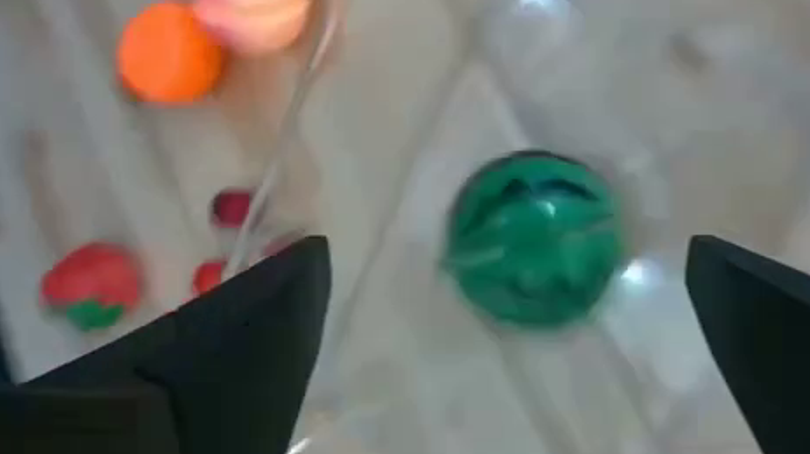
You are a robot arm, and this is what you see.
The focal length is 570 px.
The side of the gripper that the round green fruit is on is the right.
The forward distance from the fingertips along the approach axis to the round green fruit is 4 inches.
